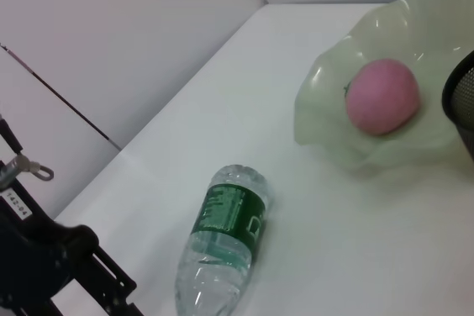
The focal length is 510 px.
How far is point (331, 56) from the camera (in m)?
0.517
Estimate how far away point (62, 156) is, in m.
0.830
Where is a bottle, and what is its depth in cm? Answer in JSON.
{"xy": [213, 269], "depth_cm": 42.1}
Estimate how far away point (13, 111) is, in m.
0.774
